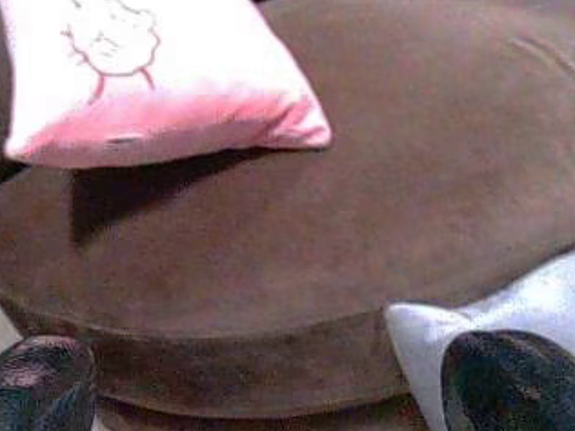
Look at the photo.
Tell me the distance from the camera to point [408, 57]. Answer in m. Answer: Around 0.784 metres.
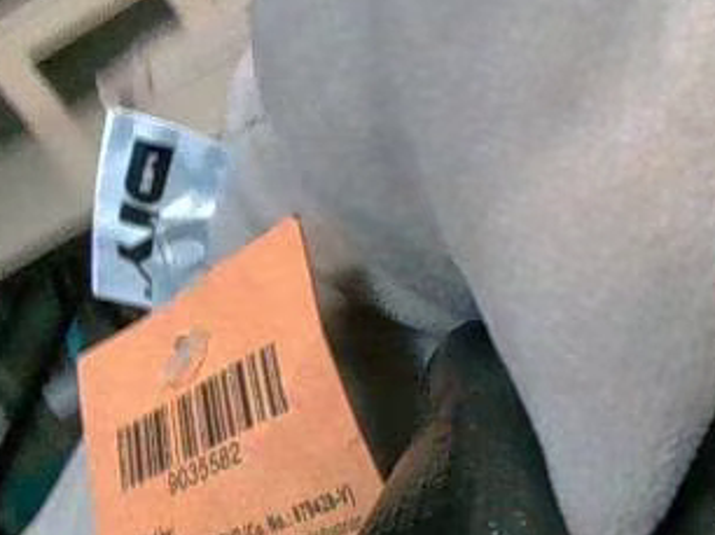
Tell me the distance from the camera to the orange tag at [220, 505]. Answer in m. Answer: Around 0.111 metres.
